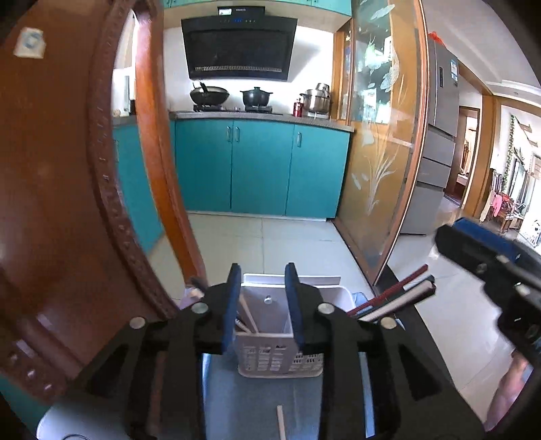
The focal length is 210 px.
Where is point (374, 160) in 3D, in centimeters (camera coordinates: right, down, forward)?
(67.9, -35.4, 109.4)

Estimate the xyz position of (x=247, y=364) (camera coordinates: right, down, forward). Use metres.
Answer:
(-0.019, 0.192, 0.225)

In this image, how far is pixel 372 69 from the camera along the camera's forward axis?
96.4cm

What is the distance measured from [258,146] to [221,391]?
1378 mm

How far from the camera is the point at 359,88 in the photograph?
119.7 cm

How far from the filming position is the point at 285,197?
5.120 ft

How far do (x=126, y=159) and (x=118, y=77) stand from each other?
41.8 centimetres

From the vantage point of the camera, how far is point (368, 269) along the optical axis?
1098mm

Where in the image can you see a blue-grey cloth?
(257, 399)

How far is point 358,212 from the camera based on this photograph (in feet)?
4.258

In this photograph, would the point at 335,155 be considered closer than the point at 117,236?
No

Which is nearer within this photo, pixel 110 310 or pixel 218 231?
pixel 110 310

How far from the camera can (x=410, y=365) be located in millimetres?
42

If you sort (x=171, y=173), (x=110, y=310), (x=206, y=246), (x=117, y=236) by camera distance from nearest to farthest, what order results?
(x=110, y=310)
(x=117, y=236)
(x=171, y=173)
(x=206, y=246)

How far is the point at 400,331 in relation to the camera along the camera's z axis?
0.055 metres

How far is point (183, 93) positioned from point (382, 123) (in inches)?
65.09

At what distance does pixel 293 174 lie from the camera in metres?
1.477

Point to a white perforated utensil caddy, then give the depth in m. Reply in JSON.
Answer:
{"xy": [277, 359], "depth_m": 0.213}

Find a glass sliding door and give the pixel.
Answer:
(382,135)

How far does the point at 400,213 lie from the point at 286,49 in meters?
1.493
